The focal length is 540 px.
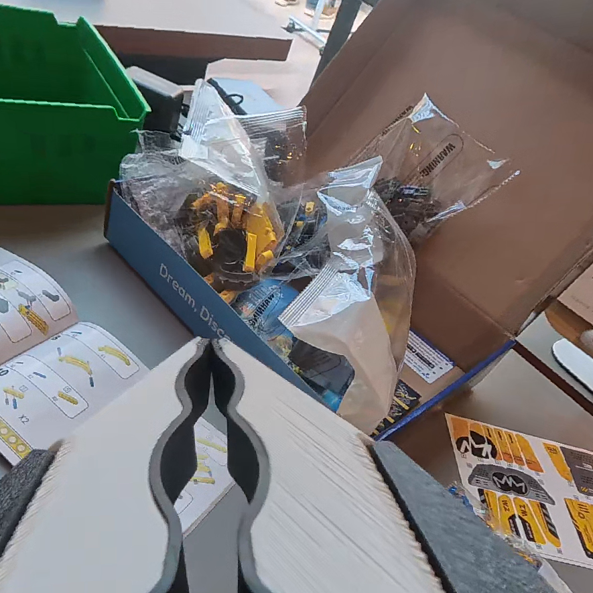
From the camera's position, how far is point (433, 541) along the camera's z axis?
0.077 metres

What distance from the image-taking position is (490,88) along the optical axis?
0.596 m

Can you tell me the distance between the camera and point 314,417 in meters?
0.104

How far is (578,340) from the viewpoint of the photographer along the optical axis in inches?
22.28

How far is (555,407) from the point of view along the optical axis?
575 mm
